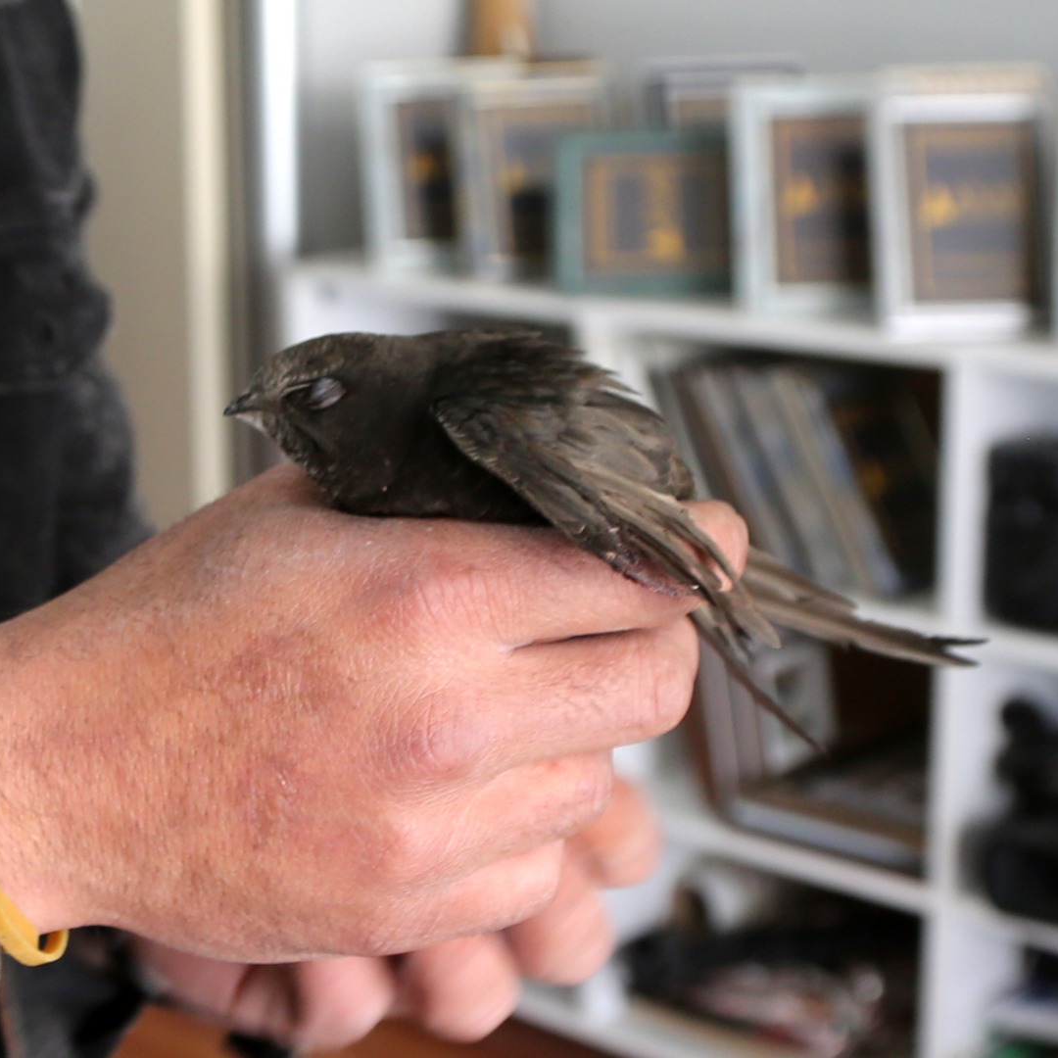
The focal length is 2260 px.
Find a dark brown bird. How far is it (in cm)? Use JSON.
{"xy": [540, 473], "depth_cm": 45.8}
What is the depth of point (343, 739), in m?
0.44
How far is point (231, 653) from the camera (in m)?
0.44
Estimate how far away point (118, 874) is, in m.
0.44
